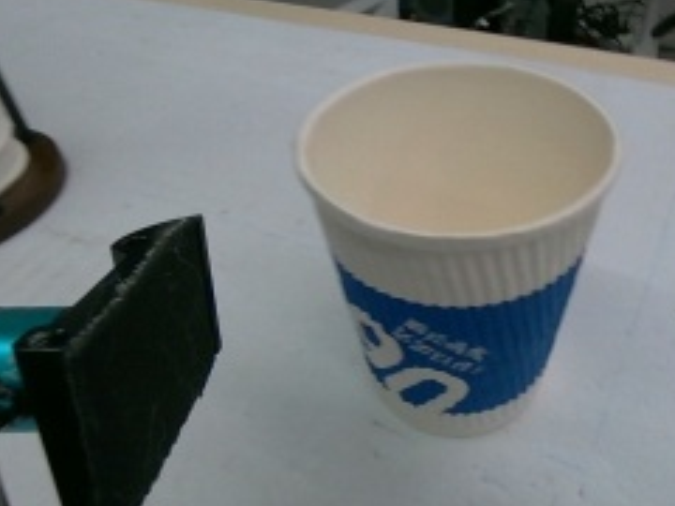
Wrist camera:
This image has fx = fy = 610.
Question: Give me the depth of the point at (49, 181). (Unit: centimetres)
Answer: Approximately 31.2cm.

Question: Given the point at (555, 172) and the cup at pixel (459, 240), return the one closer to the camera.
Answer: The cup at pixel (459, 240).

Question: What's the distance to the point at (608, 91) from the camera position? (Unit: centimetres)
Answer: Approximately 33.2cm.

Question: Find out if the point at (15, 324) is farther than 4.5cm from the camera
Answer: Yes.

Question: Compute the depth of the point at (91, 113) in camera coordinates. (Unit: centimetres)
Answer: Approximately 38.5cm.

